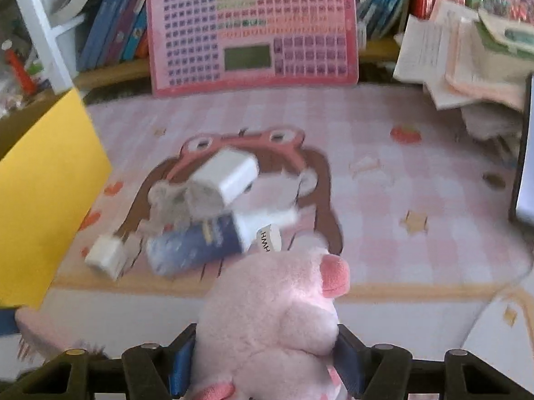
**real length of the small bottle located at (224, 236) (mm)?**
My estimate is 124mm.

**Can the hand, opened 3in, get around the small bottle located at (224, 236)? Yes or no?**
Yes.

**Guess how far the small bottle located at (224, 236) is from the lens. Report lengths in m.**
0.25m or so.

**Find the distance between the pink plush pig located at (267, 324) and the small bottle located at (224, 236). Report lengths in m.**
Looks like 0.14m.

